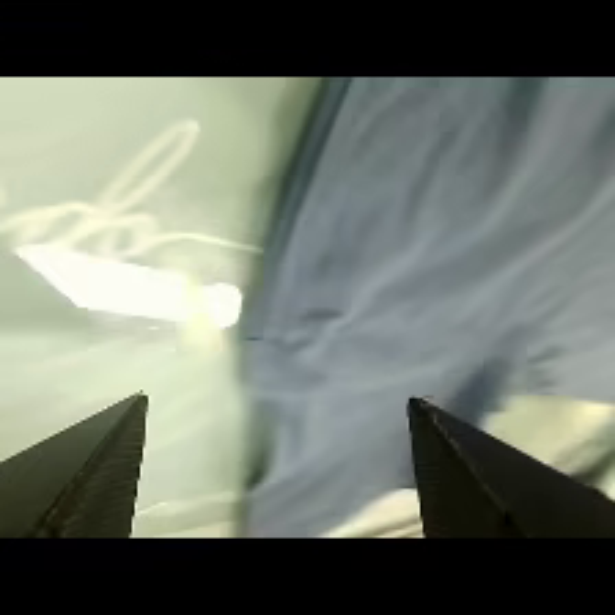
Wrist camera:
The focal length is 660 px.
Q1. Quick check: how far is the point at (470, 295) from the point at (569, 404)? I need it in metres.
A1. 0.307 metres

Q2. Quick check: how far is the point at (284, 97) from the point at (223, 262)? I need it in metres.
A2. 0.051 metres

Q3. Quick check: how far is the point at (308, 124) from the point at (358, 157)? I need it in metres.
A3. 0.023 metres

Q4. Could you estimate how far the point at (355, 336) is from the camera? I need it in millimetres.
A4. 263 millimetres

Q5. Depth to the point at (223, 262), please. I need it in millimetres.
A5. 192 millimetres

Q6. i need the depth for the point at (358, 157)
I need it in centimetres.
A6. 19.0 centimetres

